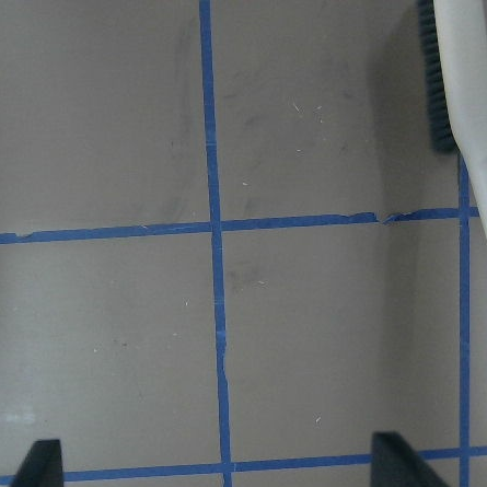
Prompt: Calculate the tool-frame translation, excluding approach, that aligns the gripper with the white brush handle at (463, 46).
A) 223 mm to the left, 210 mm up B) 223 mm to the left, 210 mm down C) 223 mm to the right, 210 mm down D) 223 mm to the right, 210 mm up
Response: D

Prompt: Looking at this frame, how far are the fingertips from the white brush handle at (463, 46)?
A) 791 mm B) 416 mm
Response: B

